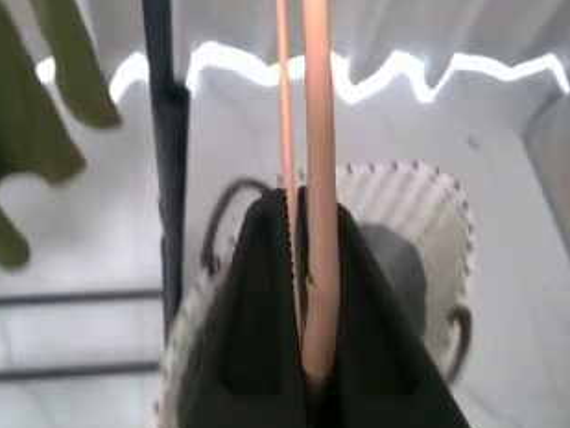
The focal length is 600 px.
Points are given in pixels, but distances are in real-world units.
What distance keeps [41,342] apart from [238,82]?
30.13 inches

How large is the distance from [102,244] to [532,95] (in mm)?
1186

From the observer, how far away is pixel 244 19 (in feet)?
4.321

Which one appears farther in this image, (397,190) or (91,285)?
(91,285)

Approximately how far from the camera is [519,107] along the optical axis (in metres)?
1.624

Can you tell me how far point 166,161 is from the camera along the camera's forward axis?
1.860ft

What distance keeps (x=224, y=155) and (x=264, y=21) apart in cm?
31.3

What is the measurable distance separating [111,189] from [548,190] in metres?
1.060

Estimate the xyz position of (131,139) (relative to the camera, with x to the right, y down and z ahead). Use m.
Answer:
(-0.353, -0.172, 1.353)

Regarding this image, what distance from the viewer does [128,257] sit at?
123.0 cm

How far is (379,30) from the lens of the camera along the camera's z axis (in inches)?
54.29

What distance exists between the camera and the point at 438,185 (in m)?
0.906

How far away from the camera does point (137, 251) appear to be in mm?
1238

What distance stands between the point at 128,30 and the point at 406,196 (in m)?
0.741

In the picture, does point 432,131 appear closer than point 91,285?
No

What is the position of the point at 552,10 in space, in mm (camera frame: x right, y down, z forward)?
(605, -463, 1396)

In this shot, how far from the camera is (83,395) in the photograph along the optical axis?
3.601ft

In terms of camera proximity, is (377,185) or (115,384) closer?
(377,185)

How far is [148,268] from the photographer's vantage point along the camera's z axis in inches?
48.36

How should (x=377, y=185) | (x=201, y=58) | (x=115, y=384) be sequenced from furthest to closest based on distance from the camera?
(x=201, y=58) → (x=115, y=384) → (x=377, y=185)

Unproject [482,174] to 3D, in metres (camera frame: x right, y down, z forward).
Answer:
(0.477, -0.096, 1.483)

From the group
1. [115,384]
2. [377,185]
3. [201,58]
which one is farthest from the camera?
[201,58]

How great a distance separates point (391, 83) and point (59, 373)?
42.05 inches
